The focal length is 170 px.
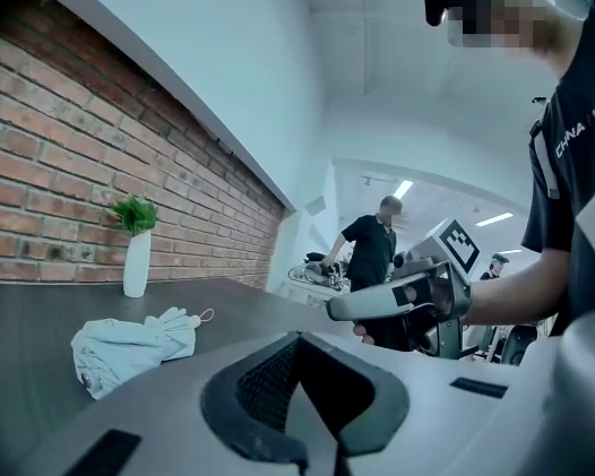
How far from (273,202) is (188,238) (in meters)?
0.860

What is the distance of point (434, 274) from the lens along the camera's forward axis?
14.7cm

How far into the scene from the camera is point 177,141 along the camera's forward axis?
542mm

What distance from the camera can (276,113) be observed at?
3.102ft

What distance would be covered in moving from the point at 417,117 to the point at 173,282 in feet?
8.879

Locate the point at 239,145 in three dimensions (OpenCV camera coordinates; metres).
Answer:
(-0.270, -0.435, 0.732)

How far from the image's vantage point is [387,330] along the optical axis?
16.5 centimetres

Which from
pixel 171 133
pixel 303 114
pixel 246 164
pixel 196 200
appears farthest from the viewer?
pixel 303 114

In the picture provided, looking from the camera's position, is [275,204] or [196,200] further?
[275,204]

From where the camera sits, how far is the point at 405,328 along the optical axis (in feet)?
0.519

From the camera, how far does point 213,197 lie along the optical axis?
0.805m

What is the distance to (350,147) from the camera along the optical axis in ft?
5.641

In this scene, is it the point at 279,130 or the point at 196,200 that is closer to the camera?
the point at 196,200

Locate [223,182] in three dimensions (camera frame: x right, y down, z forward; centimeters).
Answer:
(-38.9, -29.7, 85.0)

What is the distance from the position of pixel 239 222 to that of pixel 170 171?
1.764ft

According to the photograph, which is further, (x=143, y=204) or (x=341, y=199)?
(x=341, y=199)

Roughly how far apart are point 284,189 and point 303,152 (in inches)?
21.11

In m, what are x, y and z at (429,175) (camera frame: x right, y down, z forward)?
(1.378, -0.680, 1.497)

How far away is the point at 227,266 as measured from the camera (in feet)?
3.311

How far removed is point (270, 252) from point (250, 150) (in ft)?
3.254

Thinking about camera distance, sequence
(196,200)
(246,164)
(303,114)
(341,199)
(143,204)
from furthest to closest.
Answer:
(341,199) > (303,114) > (246,164) > (196,200) > (143,204)

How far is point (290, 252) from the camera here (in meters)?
1.634

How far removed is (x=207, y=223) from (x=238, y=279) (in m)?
0.505
